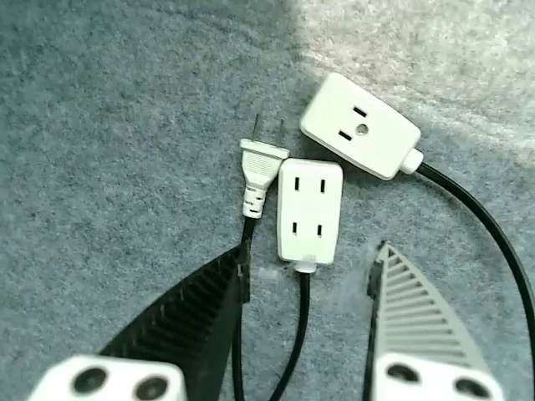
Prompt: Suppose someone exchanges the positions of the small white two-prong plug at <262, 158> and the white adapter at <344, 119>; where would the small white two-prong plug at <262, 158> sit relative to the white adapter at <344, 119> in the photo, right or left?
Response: right

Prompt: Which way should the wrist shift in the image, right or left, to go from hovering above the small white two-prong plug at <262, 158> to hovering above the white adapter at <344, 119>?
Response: right

